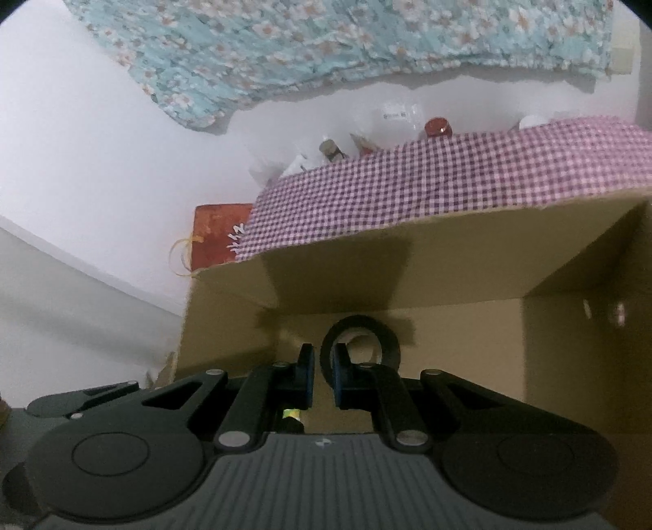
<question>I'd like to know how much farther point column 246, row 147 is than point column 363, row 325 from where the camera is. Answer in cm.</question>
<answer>75 centimetres</answer>
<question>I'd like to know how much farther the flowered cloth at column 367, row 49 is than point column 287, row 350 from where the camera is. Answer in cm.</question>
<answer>26 centimetres</answer>
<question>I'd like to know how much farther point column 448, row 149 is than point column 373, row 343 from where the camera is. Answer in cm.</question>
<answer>4 centimetres</answer>
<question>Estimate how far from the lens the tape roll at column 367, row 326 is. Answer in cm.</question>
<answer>24 centimetres</answer>
